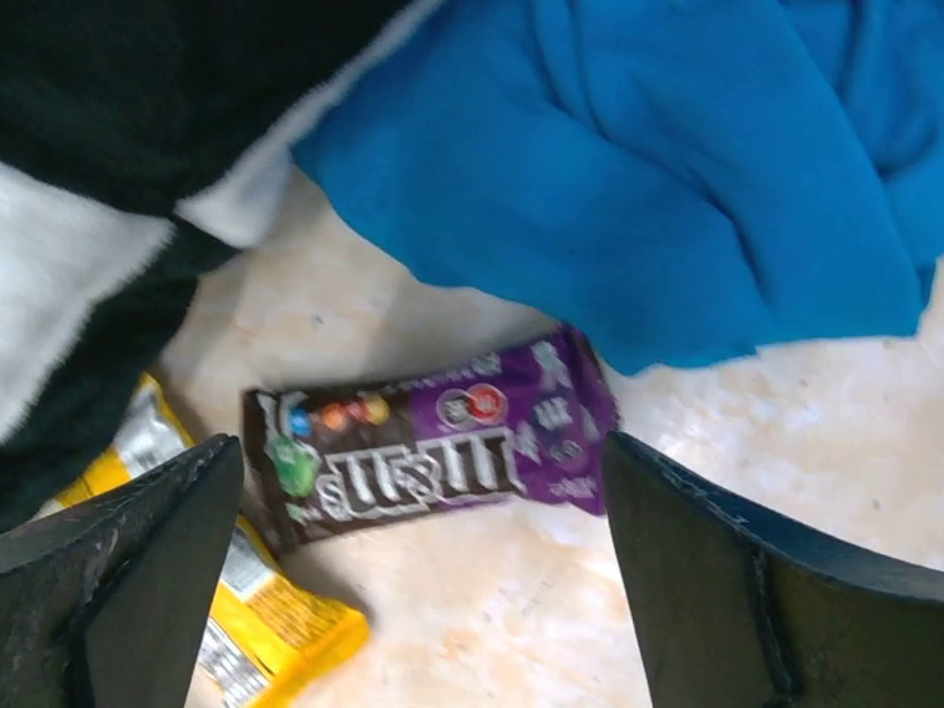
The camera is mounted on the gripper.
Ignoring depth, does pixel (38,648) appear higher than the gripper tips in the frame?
no
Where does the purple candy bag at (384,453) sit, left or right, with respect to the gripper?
left
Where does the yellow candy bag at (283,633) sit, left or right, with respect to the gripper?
left
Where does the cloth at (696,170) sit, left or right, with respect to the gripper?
right
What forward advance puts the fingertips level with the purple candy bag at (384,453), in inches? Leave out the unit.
1.2
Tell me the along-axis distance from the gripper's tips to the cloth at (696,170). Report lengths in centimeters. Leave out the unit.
6.4
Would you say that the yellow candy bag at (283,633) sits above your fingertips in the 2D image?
no
